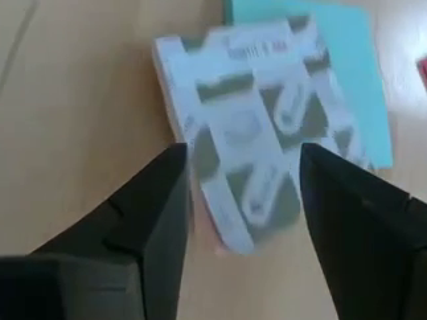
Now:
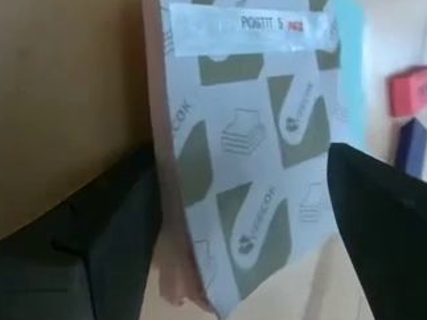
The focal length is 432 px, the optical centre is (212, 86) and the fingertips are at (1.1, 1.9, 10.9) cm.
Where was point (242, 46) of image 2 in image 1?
[232, 72]
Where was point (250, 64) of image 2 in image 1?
[242, 82]
